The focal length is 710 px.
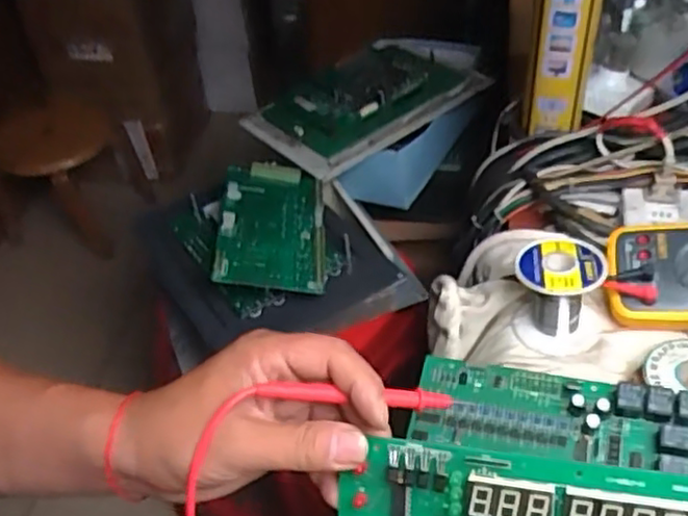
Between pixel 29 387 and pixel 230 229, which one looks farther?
pixel 230 229

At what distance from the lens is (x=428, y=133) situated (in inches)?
36.60

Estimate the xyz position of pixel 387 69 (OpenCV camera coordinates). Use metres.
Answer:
(0.062, -0.267, 1.001)

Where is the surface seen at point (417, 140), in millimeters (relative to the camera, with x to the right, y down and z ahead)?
(96, -152, 917)

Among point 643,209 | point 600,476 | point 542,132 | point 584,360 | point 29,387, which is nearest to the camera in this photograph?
point 600,476

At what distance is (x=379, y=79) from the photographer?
97.4 cm

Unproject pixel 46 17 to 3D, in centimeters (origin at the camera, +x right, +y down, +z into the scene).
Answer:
(-62.2, -50.4, 150.8)

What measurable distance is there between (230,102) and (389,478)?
1.757 metres

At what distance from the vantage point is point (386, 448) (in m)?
0.345

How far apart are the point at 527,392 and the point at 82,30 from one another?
1.388 metres

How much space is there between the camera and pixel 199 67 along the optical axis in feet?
6.340

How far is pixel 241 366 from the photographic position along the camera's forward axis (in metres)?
0.356

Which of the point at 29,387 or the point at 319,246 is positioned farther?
the point at 319,246

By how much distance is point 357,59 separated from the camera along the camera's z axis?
1047mm

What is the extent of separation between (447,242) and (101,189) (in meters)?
1.079

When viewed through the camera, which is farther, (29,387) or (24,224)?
(24,224)

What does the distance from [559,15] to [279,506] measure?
75.0cm

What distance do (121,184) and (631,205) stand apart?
1407mm

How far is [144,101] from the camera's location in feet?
5.460

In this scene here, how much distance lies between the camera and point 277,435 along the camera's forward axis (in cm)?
34.0

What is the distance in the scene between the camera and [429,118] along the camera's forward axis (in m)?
0.951

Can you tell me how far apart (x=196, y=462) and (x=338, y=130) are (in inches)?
25.96

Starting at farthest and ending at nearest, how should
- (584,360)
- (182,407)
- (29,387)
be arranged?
(584,360), (29,387), (182,407)
